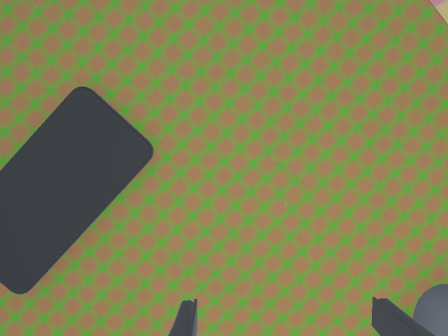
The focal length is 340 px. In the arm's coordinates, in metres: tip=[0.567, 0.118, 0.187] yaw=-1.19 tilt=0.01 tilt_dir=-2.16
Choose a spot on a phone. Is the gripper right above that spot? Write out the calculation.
Phone: at (63, 184)
Going straight down, the gripper lands at: (246, 216)
Gap right in the picture ≈ -0.128 m
Gap up in the picture ≈ 0.024 m
Picture right, in the arm's axes = (cos(yaw), sin(yaw)) = (cos(-1.19), sin(-1.19)) = (0.372, -0.928)
Picture up, in the arm's axes = (-sin(yaw), cos(yaw)) = (0.928, 0.372)
Move = gap right × picture right + gap up × picture up = -0.128 × (0.372, -0.928) + 0.024 × (0.928, 0.372) = (-0.025, 0.128) m
New position = tip + move = (0.567, 0.118) + (-0.025, 0.128) = (0.542, 0.246) m
Distance to move = √((-0.025)² + 0.128²) = 0.130 m
Lined up (within 0.02 m)? 0.130 ≥ 0.02, so no
